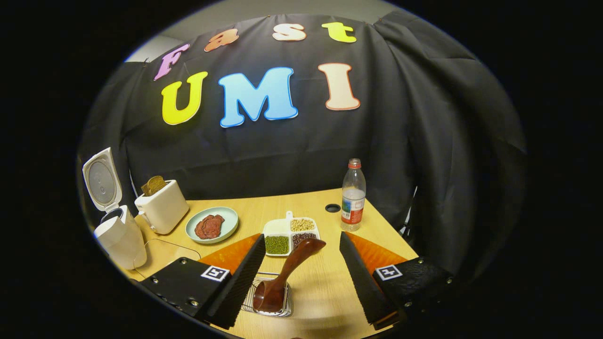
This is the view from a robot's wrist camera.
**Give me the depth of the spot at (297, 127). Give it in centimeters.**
63 cm

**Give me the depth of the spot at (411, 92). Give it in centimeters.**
47 cm

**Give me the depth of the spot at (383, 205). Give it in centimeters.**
66 cm

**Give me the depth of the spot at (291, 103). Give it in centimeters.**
60 cm

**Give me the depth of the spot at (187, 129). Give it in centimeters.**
57 cm

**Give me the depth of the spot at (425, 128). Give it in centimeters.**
45 cm

